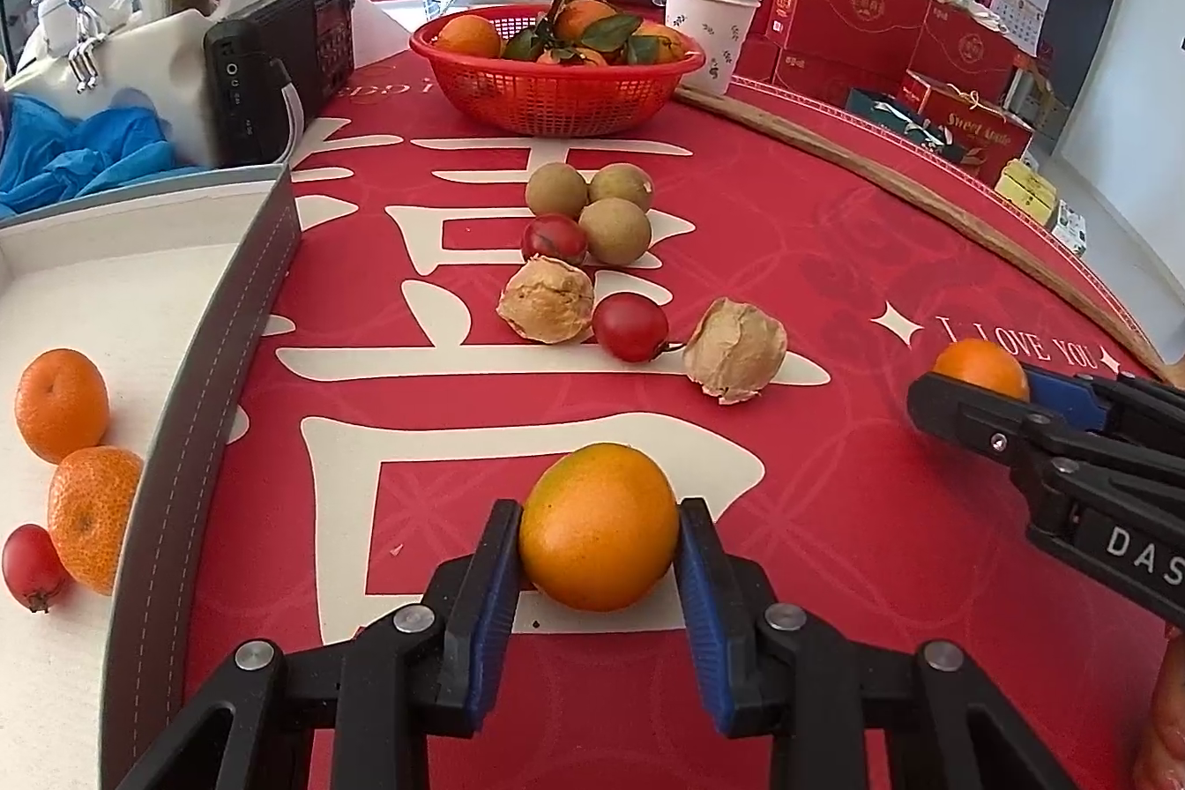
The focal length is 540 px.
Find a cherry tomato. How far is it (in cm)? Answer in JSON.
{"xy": [632, 324], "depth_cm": 15.9}
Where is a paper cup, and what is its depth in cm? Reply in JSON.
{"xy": [710, 11], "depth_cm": 29.8}
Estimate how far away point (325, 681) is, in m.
0.07
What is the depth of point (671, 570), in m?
0.13
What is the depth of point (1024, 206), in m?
0.96
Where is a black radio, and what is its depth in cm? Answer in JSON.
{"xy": [289, 38], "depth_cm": 20.9}
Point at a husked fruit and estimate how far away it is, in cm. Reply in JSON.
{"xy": [617, 229], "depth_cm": 18.8}
